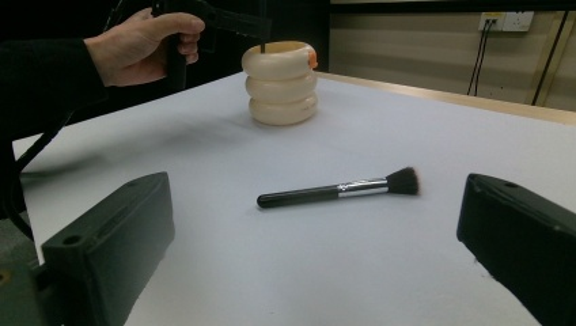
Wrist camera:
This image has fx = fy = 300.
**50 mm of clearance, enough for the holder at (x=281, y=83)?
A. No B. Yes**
A

